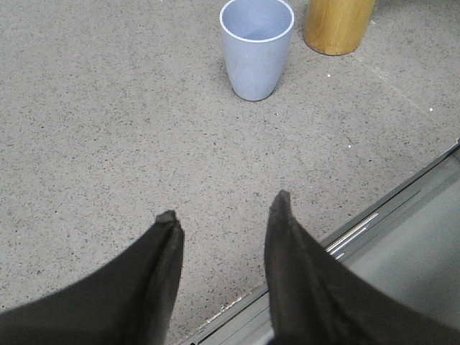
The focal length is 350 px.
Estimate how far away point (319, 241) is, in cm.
34.9
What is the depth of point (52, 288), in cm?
33.2
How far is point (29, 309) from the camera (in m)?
0.063
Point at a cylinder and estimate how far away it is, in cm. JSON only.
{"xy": [336, 23], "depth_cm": 44.5}
